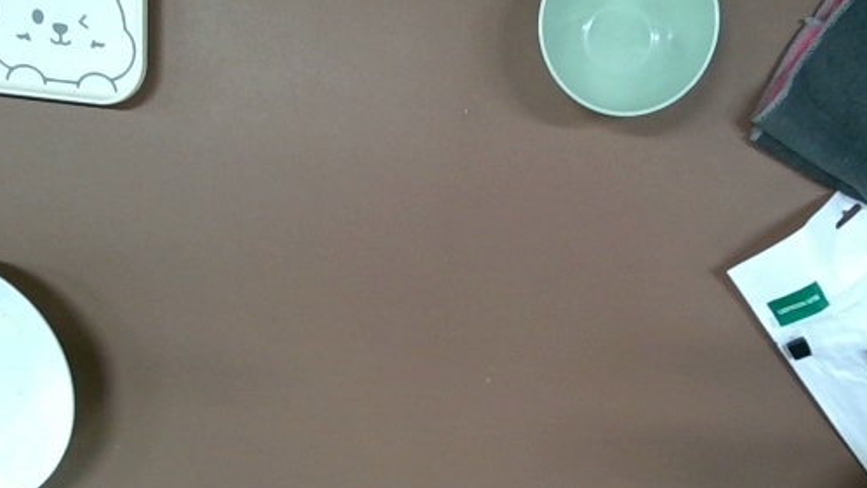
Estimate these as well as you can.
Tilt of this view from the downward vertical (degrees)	10
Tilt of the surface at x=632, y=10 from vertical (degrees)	74
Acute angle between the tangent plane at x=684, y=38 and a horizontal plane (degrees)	56
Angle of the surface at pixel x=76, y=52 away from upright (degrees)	89
